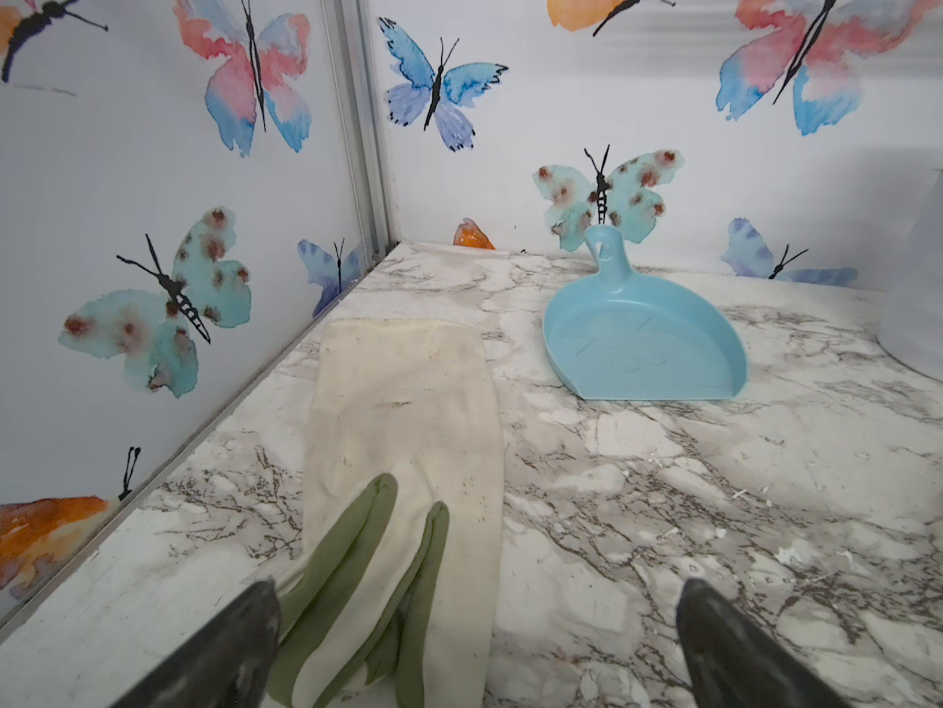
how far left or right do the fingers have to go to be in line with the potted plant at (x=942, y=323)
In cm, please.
Right: 32.1 centimeters.
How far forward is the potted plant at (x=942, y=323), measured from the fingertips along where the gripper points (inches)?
7.7 inches.
